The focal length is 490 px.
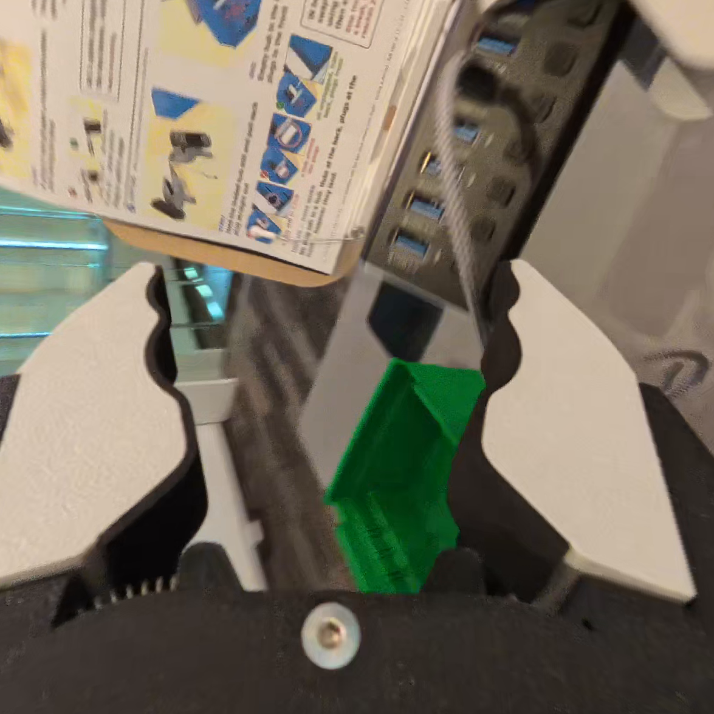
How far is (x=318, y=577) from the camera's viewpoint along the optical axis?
2472 millimetres

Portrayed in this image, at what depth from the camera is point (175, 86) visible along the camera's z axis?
13.24 inches

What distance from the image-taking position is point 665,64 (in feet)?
0.491

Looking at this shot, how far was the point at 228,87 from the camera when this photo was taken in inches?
13.41

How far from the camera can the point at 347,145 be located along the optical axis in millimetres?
375

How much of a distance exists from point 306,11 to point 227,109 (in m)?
0.091

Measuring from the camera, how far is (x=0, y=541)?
0.062 metres

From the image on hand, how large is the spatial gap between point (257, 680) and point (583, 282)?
40.3 cm

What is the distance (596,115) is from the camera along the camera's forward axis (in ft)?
1.207

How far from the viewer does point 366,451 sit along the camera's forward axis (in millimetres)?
527

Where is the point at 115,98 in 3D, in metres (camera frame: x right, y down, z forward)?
(-0.183, -0.197, 0.338)

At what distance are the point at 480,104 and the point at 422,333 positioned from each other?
1.391ft

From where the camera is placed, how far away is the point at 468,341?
0.505m

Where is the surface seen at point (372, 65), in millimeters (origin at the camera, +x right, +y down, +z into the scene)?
(11, -220, 340)

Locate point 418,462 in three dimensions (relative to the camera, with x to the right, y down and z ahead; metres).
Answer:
(0.068, 0.112, 0.577)
